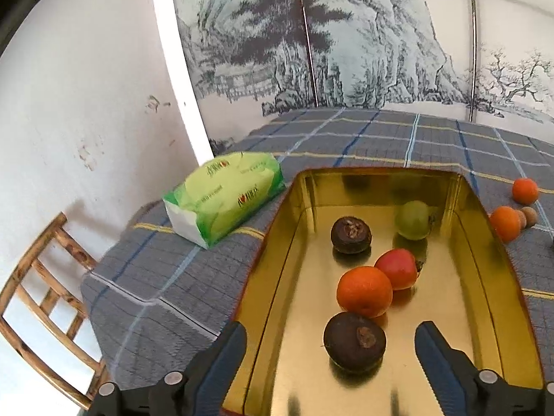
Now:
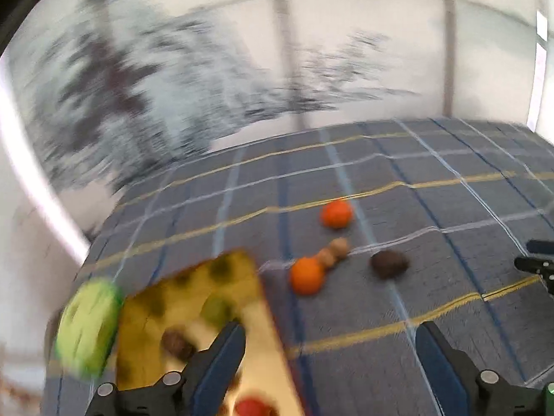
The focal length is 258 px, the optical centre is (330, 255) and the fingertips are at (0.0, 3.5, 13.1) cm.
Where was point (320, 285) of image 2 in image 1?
[515, 236]
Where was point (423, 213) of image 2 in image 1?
out of view
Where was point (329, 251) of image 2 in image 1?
[524, 214]
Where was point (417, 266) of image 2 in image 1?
out of view
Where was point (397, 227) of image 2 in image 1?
out of view
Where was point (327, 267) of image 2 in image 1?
[522, 226]
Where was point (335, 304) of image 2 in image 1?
[524, 259]
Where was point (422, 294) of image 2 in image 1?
out of view
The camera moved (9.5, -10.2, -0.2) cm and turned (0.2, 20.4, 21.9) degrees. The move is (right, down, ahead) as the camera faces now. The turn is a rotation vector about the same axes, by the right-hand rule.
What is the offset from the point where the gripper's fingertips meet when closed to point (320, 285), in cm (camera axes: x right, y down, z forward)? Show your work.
In image 1: (515, 236)
Lens distortion: too large to triangulate
Depth by eye: about 26.4 cm
Right of the camera = (x - centre x) * depth / focal length = (320 - 330) * 26.4 / 258 = -1.0 cm
Down from the camera = (y - centre y) * depth / focal length = (285 - 255) * 26.4 / 258 = 3.1 cm
Offset = (right, down, depth) - fingertips = (-1.0, 3.1, 26.4) - (0.0, 3.5, 13.1) = (-1.0, -0.4, 13.3) cm
Would closing now pinch that exact spot? no
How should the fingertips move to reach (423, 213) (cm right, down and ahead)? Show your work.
In image 1: out of view, so can't triangulate
Depth by eye: about 34.0 cm
Right of the camera: about 13.0 cm
Down from the camera: about -5.8 cm
Offset = (right, down, depth) - fingertips = (13.0, -5.8, 34.0) - (0.0, 3.5, 13.1) = (13.0, -9.3, 20.9) cm
Would closing now pinch that exact spot? no
